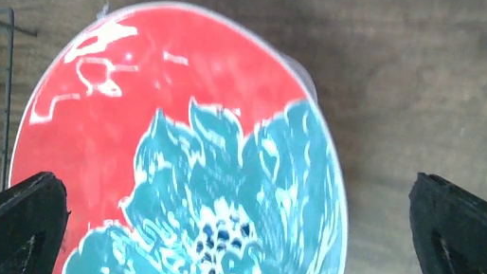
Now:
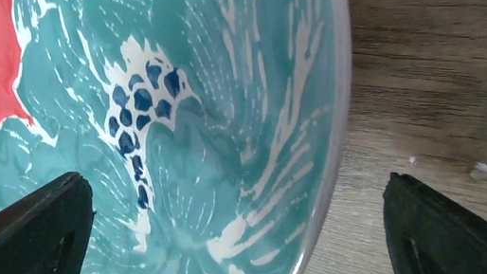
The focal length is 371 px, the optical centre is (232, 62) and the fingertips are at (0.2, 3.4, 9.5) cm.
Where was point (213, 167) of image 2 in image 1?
out of view
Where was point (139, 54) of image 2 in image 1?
[226, 209]
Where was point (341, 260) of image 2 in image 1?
out of view
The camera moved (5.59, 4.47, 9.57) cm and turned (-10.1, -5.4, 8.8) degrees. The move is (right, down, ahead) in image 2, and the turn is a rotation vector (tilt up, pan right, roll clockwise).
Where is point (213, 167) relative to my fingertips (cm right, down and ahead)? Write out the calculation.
Same point in image 1: out of view, so can't triangulate
Estimated depth ≈ 11.0 cm
Right of the camera = (x − centre x) × depth / focal length = (213 − 232) × 11.0 / 371 = -0.6 cm
Down from the camera = (y − centre y) × depth / focal length = (167 − 62) × 11.0 / 371 = 3.1 cm
Offset = (right, down, depth) − fingertips = (-0.6, 3.1, 11.0) − (0.2, 3.4, 9.5) = (-0.8, -0.3, 1.5) cm
Would closing now pinch that exact spot? maybe
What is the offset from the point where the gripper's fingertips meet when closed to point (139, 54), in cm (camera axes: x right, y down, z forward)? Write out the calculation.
Same point in image 1: (226, 209)
Lens distortion: small
Without the rotation = (226, 209) rotated by (10.1, 5.4, -8.8) degrees = (277, 135)
Disparity in x = 277 − 139 = 138 px
Pixels from centre = 277 − 232 = 45 px
Depth = (focal length × move right − pixels from centre × move ahead) / disparity = (371 × 5.59 − 45 × 9.57) / 138 = (2073.89 − 430.65) / 138 = 1643.24 / 138 = 11.9 cm
Right of the camera = (x − centre x) × depth / focal length = (139 − 232) × 11.9 / 371 = -3.0 cm
Down from the camera = (y − centre y) × depth / focal length = (54 − 62) × 11.9 / 371 = -0.3 cm
Offset = (right, down, depth) − fingertips = (-3.0, -0.3, 11.9) − (0.2, 3.4, 9.5) = (-3.2, -3.7, 2.4) cm
Would closing now pinch that exact spot? no
